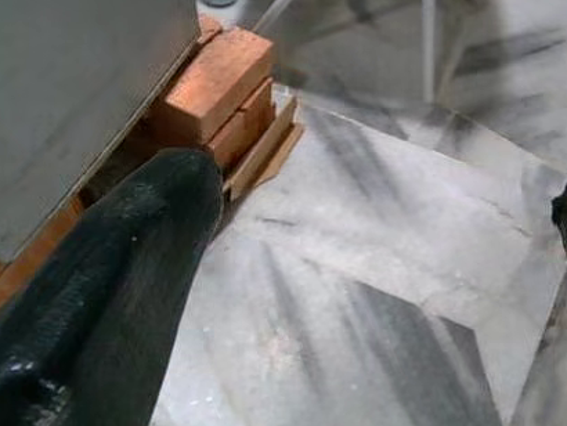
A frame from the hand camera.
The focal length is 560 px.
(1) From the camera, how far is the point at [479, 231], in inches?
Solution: About 38.5 in
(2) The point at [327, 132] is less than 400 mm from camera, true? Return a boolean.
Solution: False
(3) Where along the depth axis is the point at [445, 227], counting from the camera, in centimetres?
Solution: About 98.2 cm
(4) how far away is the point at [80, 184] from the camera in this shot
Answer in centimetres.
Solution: About 73.3 cm
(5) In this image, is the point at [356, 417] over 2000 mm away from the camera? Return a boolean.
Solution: False
